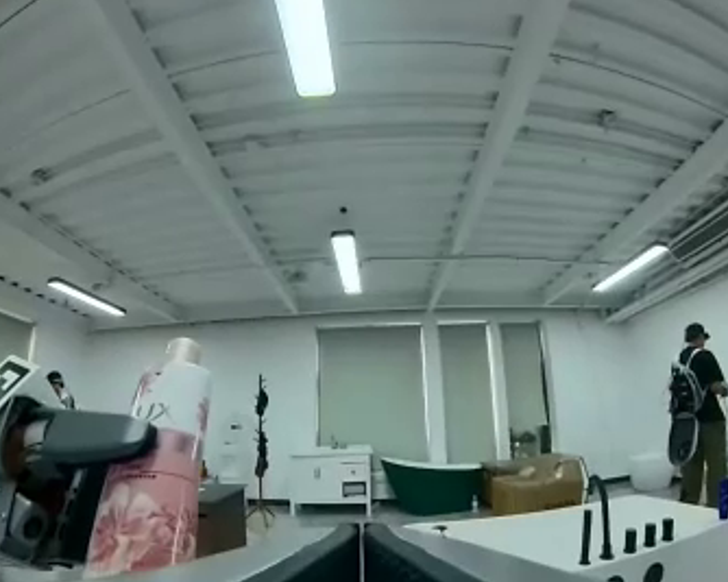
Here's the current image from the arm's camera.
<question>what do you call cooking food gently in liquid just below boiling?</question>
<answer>simmering</answer>
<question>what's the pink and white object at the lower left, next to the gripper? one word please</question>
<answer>bottle</answer>
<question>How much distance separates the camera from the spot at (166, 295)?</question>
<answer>Somewhere near 4.33 metres.</answer>
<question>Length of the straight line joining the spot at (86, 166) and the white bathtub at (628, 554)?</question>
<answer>roughly 3.80 metres</answer>
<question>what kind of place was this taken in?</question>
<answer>a large white-walled indoor room</answer>
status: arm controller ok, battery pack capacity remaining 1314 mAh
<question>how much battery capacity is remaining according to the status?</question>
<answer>1314 mAh</answer>
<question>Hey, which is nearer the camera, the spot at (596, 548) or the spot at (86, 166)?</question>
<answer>The spot at (596, 548) is the nearer one.</answer>
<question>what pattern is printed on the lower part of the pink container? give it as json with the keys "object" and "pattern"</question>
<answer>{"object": "pink container", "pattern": "floral"}</answer>
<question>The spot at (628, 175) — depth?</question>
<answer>It's about 2.32 metres away.</answer>
